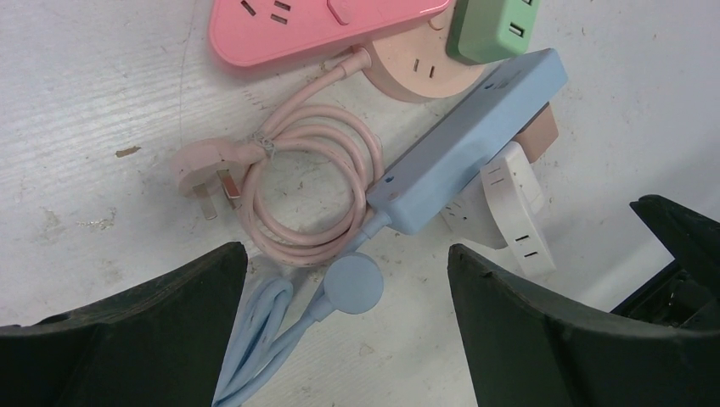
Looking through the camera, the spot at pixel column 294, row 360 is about 26.7 cm away.
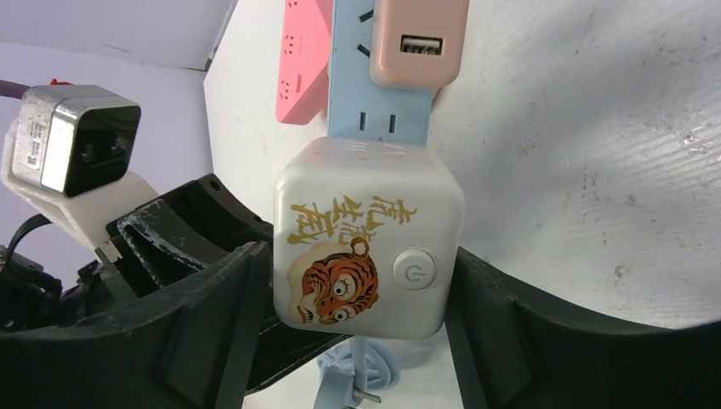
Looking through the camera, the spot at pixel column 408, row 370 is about 30.7 cm away.
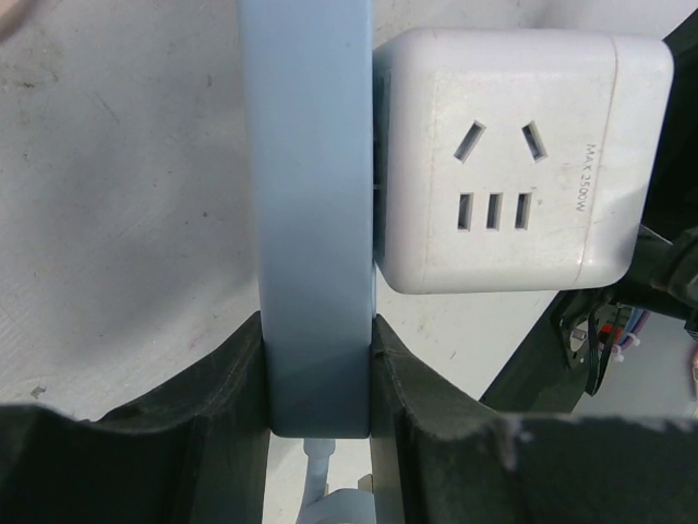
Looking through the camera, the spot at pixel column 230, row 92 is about 17.2 cm away.
